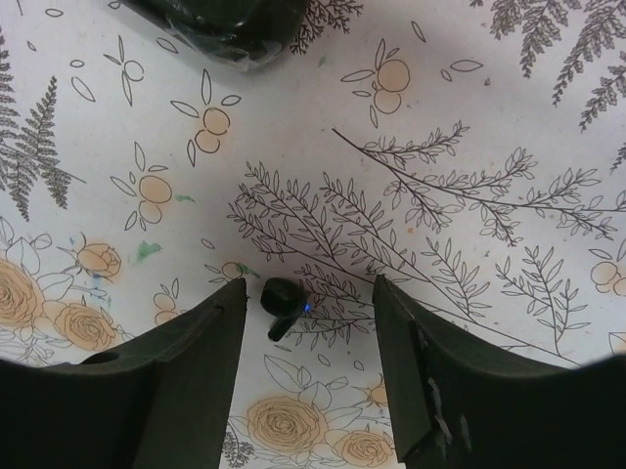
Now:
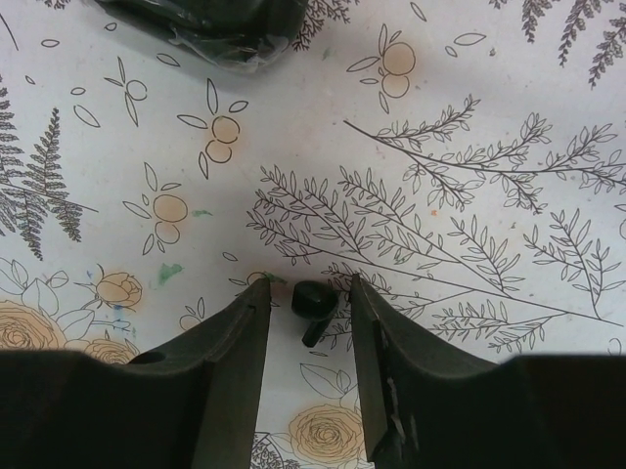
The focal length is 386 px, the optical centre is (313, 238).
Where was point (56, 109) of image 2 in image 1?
[54, 78]
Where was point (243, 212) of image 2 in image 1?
[224, 203]
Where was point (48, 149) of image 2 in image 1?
[43, 116]
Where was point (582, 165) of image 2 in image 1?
[562, 205]
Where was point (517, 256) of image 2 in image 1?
[487, 284]
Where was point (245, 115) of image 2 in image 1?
[237, 110]
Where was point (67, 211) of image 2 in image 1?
[57, 178]
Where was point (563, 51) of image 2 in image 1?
[558, 91]
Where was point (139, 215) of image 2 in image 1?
[125, 192]
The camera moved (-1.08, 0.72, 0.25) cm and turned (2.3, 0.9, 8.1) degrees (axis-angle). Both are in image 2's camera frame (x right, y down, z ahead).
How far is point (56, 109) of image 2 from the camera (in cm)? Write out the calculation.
Same point in image 1: (54, 78)
Lens distortion: small
Without the rotation = (54, 78) rotated by (-2.3, -0.9, -8.1) degrees = (30, 132)
Shift in x = 30 - 56 = -26 px
Pixels from centre = 30 - 313 = -283 px
Depth = (focal length × move right - pixels from centre × move ahead) / shift = (386 × (-1.08) - (-283) × 0.25) / (-26) = (-416.88 - (-70.75)) / (-26) = -346.13 / (-26) = 13.3 cm
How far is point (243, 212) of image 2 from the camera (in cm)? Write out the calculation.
Same point in image 1: (224, 203)
Lens distortion: small
Without the rotation = (224, 203) rotated by (-2.3, -0.9, -8.1) degrees = (215, 232)
Shift in x = 215 - 243 = -28 px
Pixels from centre = 215 - 313 = -98 px
Depth = (focal length × move right - pixels from centre × move ahead) / shift = (386 × (-1.08) - (-98) × 0.25) / (-28) = (-416.88 - (-24.5)) / (-28) = -392.38 / (-28) = 14.0 cm
